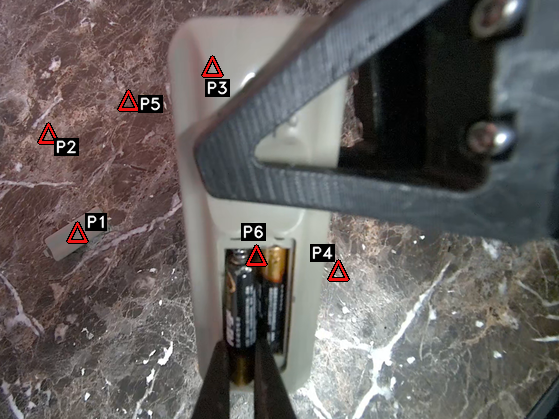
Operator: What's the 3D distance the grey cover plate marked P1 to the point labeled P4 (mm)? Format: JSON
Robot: {"estimate_mm": 248}
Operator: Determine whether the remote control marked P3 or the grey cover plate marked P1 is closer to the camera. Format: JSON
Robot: {"estimate": "remote control"}
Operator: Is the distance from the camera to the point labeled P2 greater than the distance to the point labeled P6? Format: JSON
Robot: {"estimate": true}
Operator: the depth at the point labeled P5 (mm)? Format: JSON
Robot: {"estimate_mm": 245}
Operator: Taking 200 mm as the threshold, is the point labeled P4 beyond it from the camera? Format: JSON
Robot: {"estimate": true}
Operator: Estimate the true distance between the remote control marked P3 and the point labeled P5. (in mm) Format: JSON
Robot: {"estimate_mm": 242}
